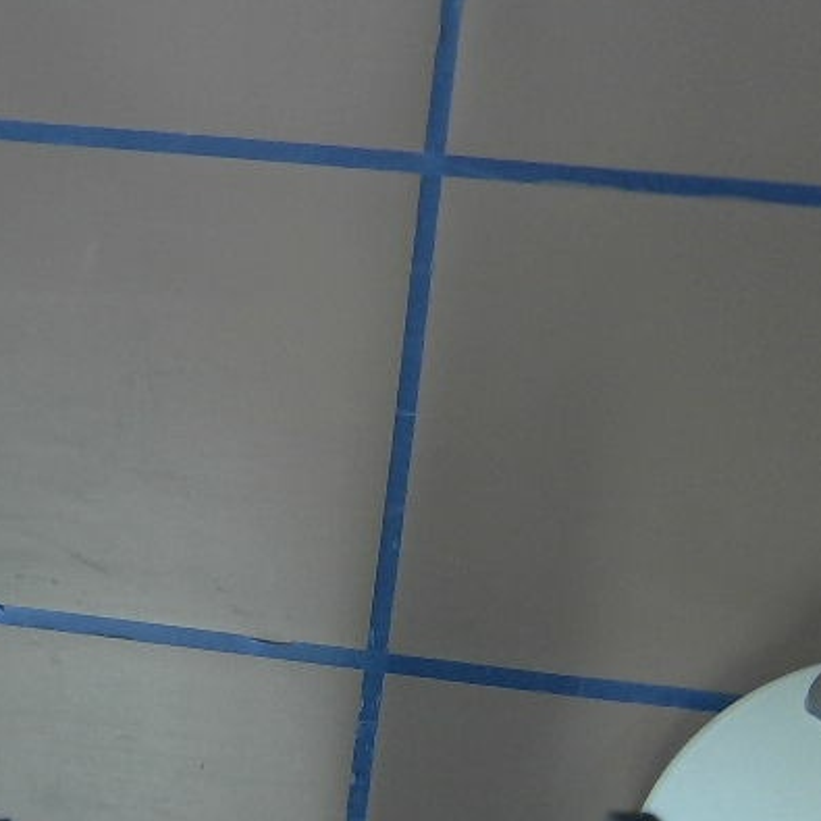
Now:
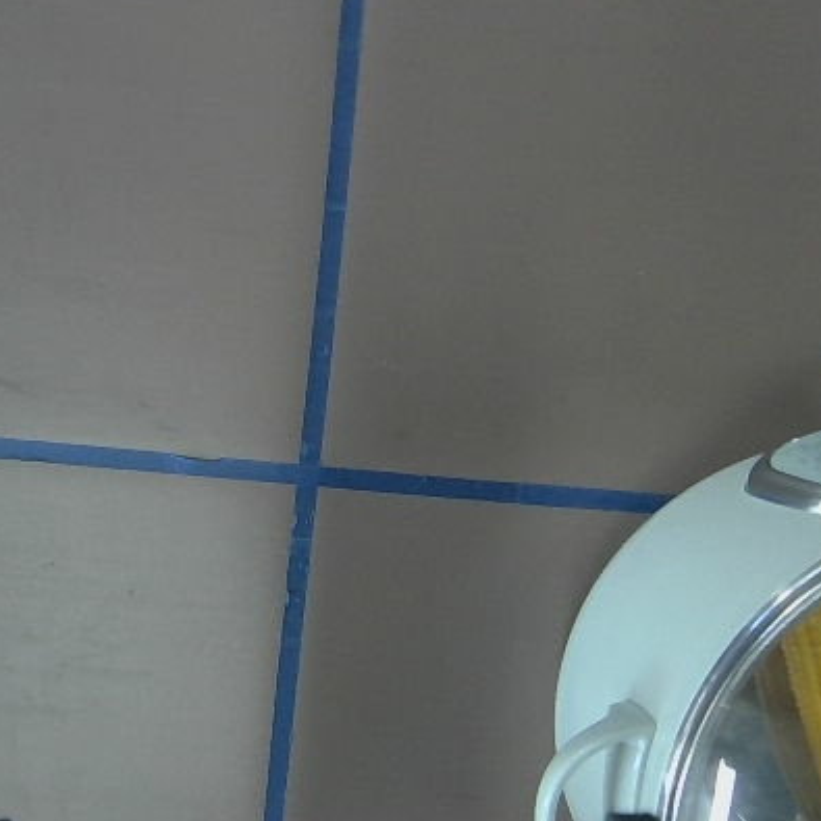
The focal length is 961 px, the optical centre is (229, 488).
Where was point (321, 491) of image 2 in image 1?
[387, 677]
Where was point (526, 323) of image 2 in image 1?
[588, 525]
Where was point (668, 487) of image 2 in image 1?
[733, 686]
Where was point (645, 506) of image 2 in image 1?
[710, 704]
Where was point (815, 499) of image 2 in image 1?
out of view
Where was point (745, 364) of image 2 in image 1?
[804, 571]
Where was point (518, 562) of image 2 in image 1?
[581, 754]
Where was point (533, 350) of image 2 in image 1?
[594, 550]
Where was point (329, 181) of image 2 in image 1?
[400, 389]
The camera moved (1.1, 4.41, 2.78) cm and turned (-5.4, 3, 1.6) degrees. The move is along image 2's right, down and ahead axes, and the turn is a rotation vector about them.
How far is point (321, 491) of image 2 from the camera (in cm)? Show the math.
In image 1: (387, 677)
Lens distortion: small
Corrected for the turn = (387, 677) rotated by (5.4, -3, -1.6) degrees = (338, 580)
Disparity in y = 580 - 491 = 89 px
Pixels from centre = 580 - 488 = 92 px
Depth = (focal length * move down - pixels from centre * move ahead) / disparity = (961 * 4.41 - 92 * 2.78) / 89 = (4238.01 - 255.76) / 89 = 3982.25 / 89 = 44.7 cm
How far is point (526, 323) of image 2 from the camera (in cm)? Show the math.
In image 1: (588, 525)
Lens distortion: small
Corrected for the turn = (588, 525) rotated by (5.4, -3, -1.6) degrees = (532, 425)
Disparity in y = 425 - 323 = 102 px
Pixels from centre = 425 - 488 = -63 px
Depth = (focal length * move down - pixels from centre * move ahead) / disparity = (961 * 4.41 - (-63) * 2.78) / 102 = (4238.01 - (-175.14)) / 102 = 4413.15 / 102 = 43.3 cm
